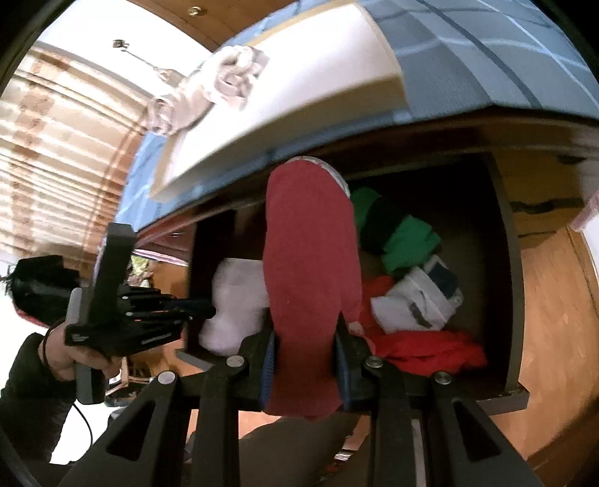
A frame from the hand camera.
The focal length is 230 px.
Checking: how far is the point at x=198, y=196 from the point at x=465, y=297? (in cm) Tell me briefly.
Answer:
28.6 cm
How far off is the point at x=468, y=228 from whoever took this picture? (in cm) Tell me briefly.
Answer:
Looks like 19.5 cm.
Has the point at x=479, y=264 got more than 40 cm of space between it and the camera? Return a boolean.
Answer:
False
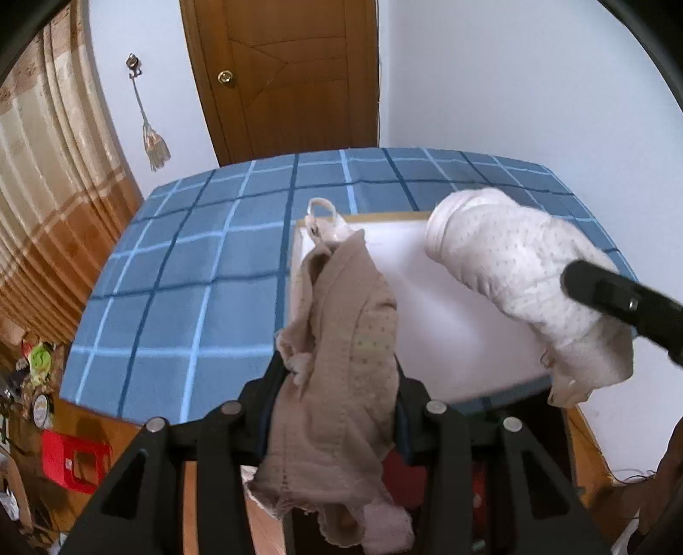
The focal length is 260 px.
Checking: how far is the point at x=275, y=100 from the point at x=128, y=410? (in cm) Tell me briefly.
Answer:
124.3 cm
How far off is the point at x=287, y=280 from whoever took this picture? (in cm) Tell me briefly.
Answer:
Looks like 34.8 cm.
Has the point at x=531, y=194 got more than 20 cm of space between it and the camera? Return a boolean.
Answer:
True
